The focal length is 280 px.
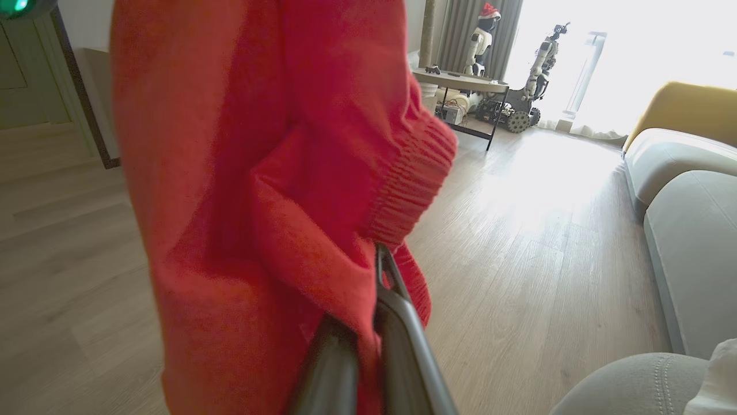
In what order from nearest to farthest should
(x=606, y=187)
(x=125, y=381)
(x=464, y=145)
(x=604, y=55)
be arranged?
(x=125, y=381) < (x=606, y=187) < (x=464, y=145) < (x=604, y=55)

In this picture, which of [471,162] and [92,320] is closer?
[92,320]

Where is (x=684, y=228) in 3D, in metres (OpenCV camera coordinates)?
(1.063, 0.069, 0.922)

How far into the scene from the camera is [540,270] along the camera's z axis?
1011 millimetres

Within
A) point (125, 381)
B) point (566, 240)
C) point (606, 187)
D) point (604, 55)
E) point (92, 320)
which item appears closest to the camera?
point (125, 381)

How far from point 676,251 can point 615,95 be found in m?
3.00

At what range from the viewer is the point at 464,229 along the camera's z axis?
1.20m

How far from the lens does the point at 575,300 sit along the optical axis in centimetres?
89.6

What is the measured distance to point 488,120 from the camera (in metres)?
3.33

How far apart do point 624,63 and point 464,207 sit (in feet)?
10.14

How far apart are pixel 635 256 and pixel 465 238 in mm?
722

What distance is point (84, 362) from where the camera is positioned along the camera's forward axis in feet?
1.89

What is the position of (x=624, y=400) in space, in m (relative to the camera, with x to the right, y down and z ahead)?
(0.310, 0.232, 0.332)

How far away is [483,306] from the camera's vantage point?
83.4 cm

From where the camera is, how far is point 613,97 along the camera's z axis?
3023 mm

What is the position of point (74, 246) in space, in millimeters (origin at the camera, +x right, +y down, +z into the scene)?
(-920, 121, 877)

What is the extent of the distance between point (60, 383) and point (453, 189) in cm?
152.8

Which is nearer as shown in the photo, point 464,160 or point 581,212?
point 581,212

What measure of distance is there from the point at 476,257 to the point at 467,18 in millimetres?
3447

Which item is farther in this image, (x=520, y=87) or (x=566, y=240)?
(x=520, y=87)

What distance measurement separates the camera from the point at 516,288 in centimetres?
91.4

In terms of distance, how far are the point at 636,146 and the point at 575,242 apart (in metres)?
1.45

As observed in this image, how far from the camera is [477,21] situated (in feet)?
10.69
